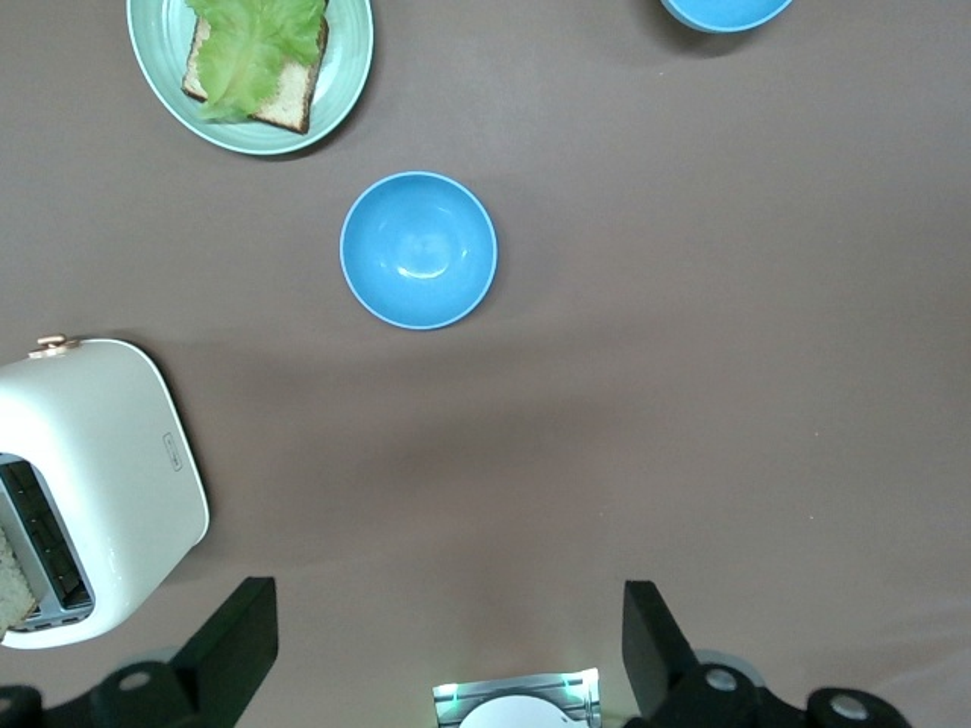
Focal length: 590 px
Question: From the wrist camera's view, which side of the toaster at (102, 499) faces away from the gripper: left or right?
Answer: Left

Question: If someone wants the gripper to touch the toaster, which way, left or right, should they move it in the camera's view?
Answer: Left

